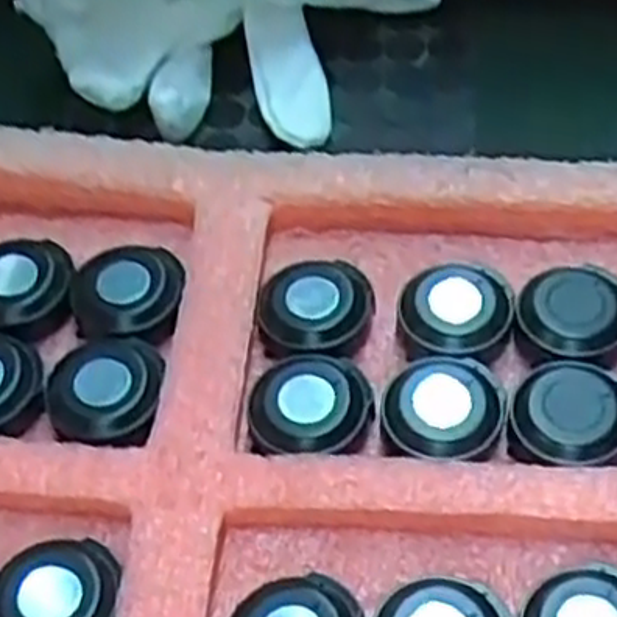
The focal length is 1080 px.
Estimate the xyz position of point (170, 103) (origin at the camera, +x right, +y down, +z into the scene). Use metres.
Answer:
(-0.043, -0.064, 0.345)

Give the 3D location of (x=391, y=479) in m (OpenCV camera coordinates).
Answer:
(0.019, 0.039, 0.248)

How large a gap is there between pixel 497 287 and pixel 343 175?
0.188 ft

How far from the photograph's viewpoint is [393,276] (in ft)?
0.99

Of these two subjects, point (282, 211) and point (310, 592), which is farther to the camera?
point (282, 211)

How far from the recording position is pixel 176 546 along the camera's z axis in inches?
9.51

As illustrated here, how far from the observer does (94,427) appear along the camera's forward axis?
0.27m

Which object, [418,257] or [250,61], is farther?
[250,61]

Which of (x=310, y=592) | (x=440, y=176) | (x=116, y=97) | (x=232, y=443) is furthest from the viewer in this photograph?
(x=116, y=97)

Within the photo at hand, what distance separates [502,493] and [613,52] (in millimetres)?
218

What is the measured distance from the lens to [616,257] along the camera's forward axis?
302mm

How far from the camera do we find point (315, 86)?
0.36 meters

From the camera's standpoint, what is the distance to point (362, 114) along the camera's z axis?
1.189ft

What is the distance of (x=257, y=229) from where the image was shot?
29.9cm

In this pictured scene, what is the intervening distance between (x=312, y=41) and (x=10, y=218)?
0.12 metres

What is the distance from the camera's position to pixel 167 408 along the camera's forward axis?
0.26 meters

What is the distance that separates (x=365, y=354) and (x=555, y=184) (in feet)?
0.24

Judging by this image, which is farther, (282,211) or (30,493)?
(282,211)

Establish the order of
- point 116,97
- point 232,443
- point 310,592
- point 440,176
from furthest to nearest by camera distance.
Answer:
1. point 116,97
2. point 440,176
3. point 232,443
4. point 310,592

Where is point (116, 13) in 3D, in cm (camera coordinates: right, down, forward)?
(-6.2, -9.6, 36.3)

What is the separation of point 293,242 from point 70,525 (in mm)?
102

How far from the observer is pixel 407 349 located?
282 millimetres

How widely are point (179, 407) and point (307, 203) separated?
75mm
